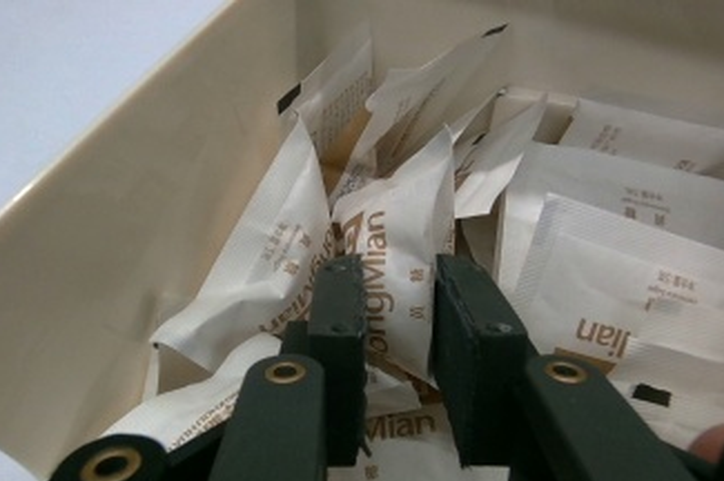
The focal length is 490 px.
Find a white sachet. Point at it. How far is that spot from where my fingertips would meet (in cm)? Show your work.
Where the fingertips would meet: at (396, 295), depth ≈ 11.2 cm
White sachet: at (255, 295), depth ≈ 10.4 cm
Forward = object depth − fingertip depth = 10.4 − 11.2 = -0.8 cm
Right of the fingertips ≈ -3.1 cm
Down from the fingertips ≈ 0.0 cm
Straight-line distance = √(forward² + right² + down²) = √((-0.8)² + (-3.1)² + 0.0²) = 3.2 cm
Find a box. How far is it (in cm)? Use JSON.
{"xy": [23, 328], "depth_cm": 7.1}
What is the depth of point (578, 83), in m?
0.127
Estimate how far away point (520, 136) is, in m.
0.123
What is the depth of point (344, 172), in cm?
12.7
